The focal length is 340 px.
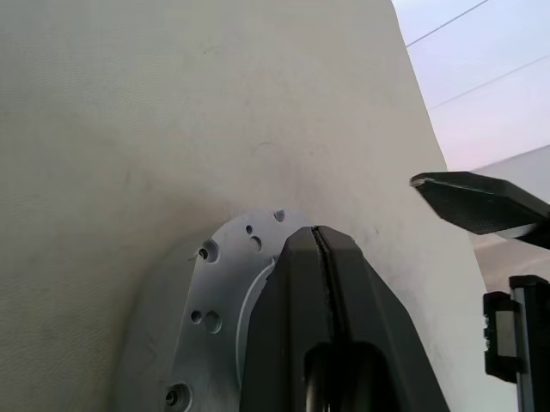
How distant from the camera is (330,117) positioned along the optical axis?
233 mm

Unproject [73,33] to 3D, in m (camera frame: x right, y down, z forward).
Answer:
(-0.064, -0.056, 0.107)

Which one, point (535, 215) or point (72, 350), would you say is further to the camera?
point (535, 215)

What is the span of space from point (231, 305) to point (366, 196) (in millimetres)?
172

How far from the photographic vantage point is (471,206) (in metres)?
0.126

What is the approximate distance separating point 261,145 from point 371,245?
0.112 m

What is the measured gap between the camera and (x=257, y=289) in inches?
4.14

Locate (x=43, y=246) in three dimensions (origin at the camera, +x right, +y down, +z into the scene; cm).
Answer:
(-5.9, 1.0, 8.6)

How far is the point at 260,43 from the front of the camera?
7.53 inches

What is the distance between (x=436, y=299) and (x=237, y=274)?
0.856 ft

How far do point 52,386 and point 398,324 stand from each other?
0.080 m

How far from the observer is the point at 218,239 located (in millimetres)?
100

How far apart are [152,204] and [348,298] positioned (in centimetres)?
7.5

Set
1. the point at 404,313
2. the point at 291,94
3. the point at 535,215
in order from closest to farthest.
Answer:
the point at 404,313 → the point at 535,215 → the point at 291,94

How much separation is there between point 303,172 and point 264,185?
0.125 ft

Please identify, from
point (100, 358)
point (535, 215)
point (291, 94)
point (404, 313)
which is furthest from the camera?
point (291, 94)

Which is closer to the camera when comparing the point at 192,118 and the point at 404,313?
the point at 404,313

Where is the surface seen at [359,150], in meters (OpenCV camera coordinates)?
(0.063, -0.044, 0.256)

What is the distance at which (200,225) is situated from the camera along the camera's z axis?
0.415 ft

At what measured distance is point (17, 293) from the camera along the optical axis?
0.080 m

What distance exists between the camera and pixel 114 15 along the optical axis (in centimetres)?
12.1

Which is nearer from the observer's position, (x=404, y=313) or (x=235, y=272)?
(x=404, y=313)

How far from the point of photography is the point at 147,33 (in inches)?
5.12
